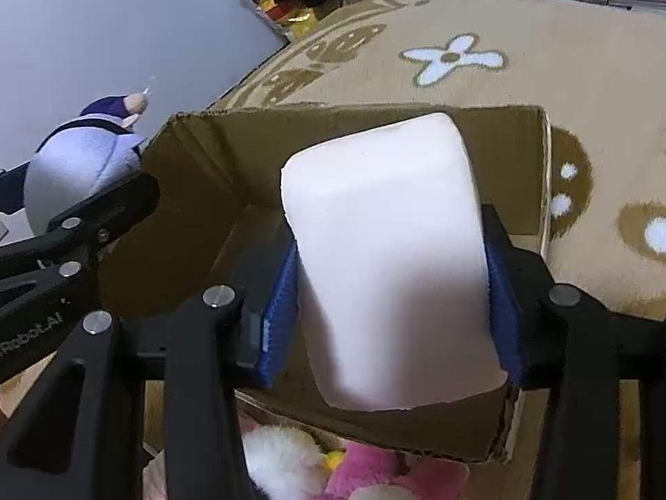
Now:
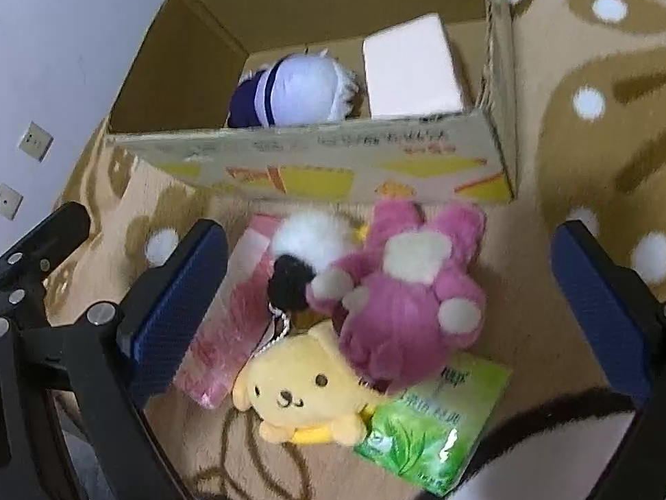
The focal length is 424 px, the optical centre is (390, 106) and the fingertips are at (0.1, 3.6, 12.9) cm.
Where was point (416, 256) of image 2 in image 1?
out of view
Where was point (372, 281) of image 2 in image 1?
out of view
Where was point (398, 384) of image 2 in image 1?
out of view
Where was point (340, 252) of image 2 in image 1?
[302, 489]
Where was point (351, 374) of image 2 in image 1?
out of view
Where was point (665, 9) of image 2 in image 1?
out of view
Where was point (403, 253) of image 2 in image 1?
out of view
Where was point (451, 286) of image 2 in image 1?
out of view
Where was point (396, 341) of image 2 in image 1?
out of view
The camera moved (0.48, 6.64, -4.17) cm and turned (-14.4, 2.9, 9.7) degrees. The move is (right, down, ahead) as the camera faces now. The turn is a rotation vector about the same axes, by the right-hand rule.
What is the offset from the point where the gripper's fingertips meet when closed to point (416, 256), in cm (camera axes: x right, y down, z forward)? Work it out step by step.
Match in image 1: out of view, so can't triangulate
Estimated depth ~ 18.9 cm
Right of the camera ~ 1.2 cm
Down from the camera ~ 7.0 cm
Offset = (right, down, depth) - fingertips = (1.2, 7.0, 18.9) - (0.1, 3.6, 12.9) = (1.1, 3.4, 6.0) cm
If I closed now, would that point be between the fingertips? no
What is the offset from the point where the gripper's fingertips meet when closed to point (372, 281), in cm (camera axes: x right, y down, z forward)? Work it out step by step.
Match in image 1: out of view, so can't triangulate
Estimated depth ~ 17.2 cm
Right of the camera ~ -0.8 cm
Down from the camera ~ 7.6 cm
Offset = (right, down, depth) - fingertips = (-0.8, 7.6, 17.2) - (0.1, 3.6, 12.9) = (-0.9, 4.0, 4.3) cm
If I closed now, would that point be between the fingertips? no
